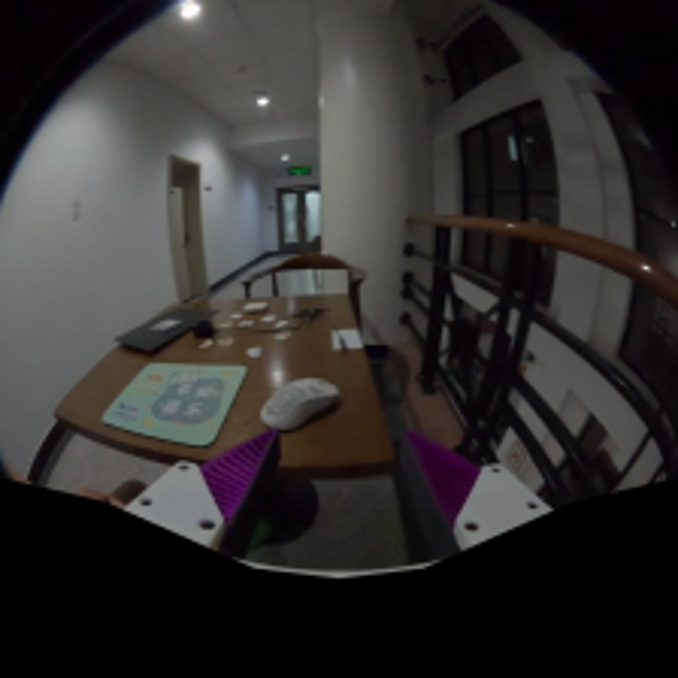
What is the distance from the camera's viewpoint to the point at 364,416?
31.8cm

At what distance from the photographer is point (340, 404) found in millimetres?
341

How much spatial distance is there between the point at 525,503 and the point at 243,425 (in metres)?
0.303

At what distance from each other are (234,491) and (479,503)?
0.087 meters

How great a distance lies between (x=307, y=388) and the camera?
1.057ft

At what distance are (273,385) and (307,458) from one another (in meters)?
0.146

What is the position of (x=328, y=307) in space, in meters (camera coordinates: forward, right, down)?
(0.708, -0.030, -0.083)

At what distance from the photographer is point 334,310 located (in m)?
0.683

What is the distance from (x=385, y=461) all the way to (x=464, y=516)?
204mm

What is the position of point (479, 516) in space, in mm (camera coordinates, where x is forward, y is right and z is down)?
(60, 45, 57)

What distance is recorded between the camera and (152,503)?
0.056 metres

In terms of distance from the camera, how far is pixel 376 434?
0.950ft

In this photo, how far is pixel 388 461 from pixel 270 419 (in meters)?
0.142

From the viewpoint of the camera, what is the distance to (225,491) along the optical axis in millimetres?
78

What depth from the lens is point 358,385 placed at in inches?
14.91

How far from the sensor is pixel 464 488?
0.079 m

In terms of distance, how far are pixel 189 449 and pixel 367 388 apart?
0.252 metres

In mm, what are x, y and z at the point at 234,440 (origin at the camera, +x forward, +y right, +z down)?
(272, -121, 118)
